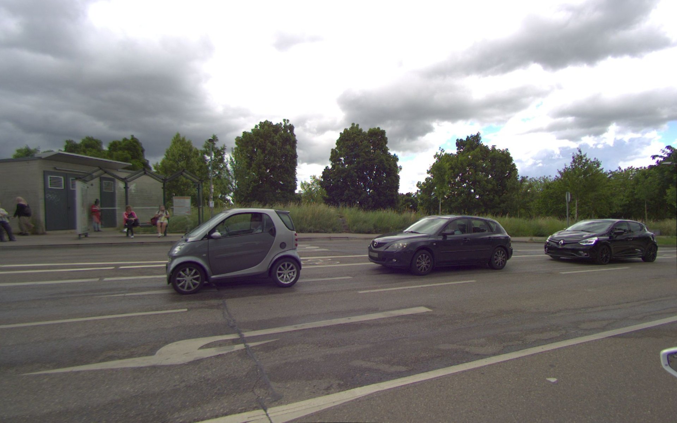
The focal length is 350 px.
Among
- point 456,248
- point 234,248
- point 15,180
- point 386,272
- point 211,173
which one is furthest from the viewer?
point 211,173

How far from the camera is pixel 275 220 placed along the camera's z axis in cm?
690

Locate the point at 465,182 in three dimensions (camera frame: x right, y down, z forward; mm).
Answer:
(11388, -2790, 31700)

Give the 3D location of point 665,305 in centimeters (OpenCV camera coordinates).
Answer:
(530, 142, 566)

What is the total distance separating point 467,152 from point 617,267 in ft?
82.6

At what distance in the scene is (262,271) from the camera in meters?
6.90

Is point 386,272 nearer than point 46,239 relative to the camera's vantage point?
Yes

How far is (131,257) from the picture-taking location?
960 cm

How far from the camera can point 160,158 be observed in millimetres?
32926

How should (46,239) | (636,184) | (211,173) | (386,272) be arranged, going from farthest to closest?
(636,184)
(211,173)
(46,239)
(386,272)

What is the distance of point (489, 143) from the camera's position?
35275mm

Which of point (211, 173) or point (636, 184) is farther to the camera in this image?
point (636, 184)

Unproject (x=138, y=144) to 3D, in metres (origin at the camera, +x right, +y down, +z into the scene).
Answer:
(-23.28, -7.71, 39.96)

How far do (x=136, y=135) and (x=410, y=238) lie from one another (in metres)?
41.5

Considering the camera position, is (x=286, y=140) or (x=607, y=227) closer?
(x=607, y=227)

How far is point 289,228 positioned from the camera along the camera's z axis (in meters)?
7.02

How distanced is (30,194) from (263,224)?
1567cm

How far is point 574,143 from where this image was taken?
98.0 feet

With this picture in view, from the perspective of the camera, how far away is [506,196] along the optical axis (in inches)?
1221

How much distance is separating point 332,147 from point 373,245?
82.6 ft

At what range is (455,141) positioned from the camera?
36.5m

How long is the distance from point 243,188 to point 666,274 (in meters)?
25.2

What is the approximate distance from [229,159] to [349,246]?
56.5 feet
